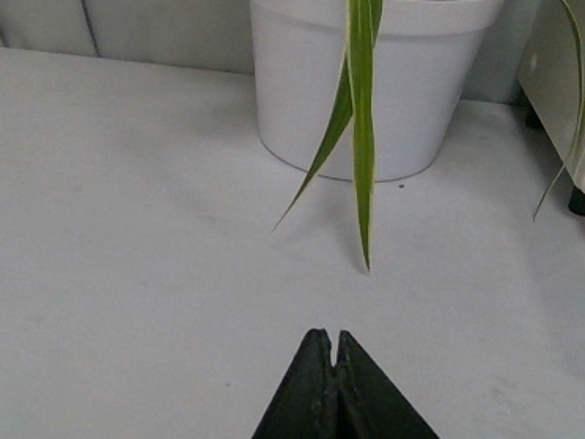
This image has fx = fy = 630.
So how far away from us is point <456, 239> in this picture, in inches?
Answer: 15.7 in
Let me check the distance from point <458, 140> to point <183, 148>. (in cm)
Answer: 22.5 cm
